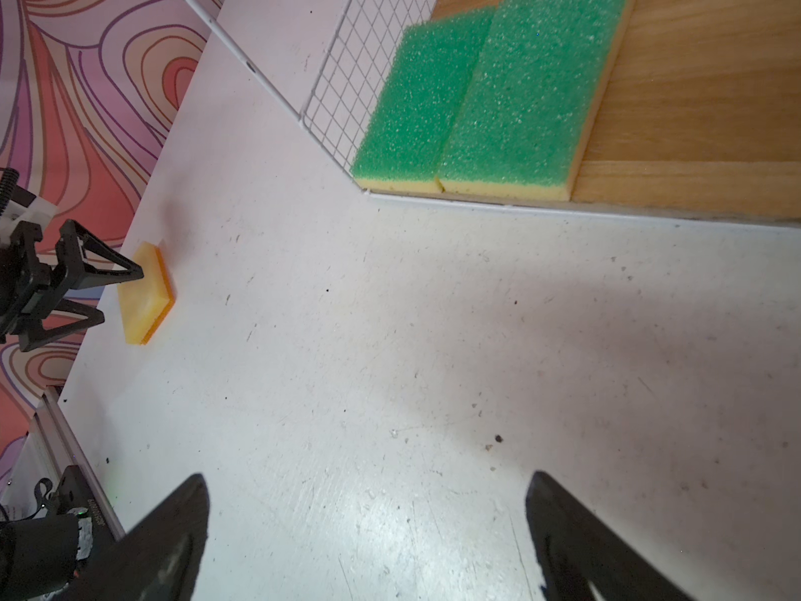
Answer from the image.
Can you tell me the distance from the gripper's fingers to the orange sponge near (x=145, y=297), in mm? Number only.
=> 407
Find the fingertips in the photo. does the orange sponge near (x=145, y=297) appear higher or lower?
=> higher
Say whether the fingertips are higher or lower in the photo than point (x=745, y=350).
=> lower
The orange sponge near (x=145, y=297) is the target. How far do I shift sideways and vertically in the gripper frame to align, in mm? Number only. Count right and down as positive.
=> (-265, 89)
